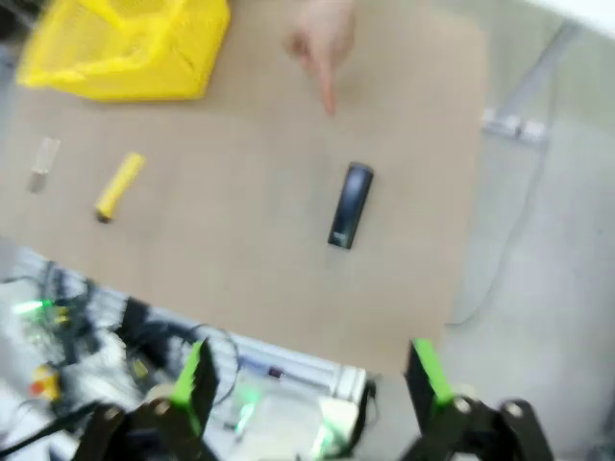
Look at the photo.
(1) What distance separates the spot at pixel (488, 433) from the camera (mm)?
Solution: It's roughly 85 mm from the lens.
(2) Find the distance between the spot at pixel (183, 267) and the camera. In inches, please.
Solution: Somewhere near 21.0 in.
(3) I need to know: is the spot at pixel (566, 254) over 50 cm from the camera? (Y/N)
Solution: Y.
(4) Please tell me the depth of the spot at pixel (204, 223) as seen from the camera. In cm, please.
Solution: Looks like 53.0 cm.
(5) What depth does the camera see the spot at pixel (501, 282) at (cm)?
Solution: 127.2 cm from the camera.
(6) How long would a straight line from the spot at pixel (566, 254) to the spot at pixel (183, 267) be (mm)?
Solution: ~1477 mm
